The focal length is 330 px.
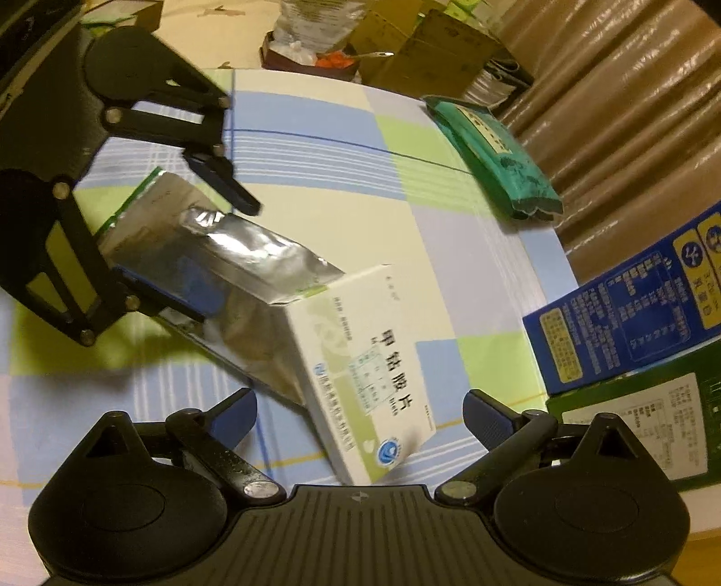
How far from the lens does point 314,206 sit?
261mm

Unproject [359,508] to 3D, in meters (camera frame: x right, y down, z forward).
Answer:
(0.000, 0.033, 0.050)

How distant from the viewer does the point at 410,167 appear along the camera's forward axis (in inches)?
13.15

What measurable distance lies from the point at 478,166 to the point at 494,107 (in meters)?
1.03

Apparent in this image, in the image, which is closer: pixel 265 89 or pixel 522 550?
pixel 522 550

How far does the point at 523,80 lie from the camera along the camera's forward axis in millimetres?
965

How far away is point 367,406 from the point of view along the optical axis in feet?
0.55

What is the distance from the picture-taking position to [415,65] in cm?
81.5

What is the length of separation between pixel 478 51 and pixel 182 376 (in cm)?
119.4

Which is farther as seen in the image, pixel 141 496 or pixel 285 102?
pixel 285 102

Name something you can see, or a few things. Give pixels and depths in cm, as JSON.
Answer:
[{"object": "pouch", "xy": [235, 244], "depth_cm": 16.3}, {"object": "white box", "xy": [361, 374], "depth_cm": 16.3}]

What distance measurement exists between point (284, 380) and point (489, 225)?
0.29m

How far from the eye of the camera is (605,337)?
9.20 inches

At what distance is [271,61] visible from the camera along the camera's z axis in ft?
2.33

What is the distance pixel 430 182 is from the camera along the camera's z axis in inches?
13.23

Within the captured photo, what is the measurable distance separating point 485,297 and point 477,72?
1061 mm

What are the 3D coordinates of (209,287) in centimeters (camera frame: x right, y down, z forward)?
(-7.4, -1.2, 15.7)

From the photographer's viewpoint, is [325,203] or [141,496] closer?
[141,496]
